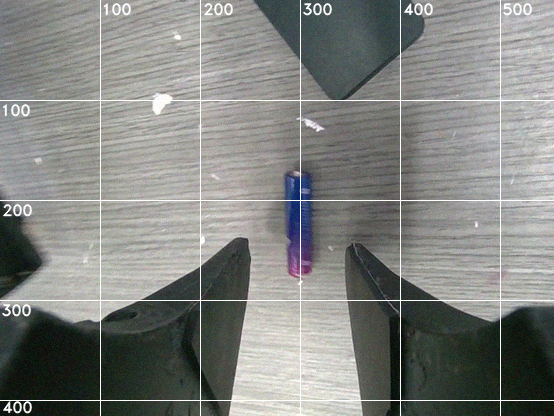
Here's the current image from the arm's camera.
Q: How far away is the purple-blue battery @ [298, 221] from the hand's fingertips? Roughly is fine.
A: 12 mm.
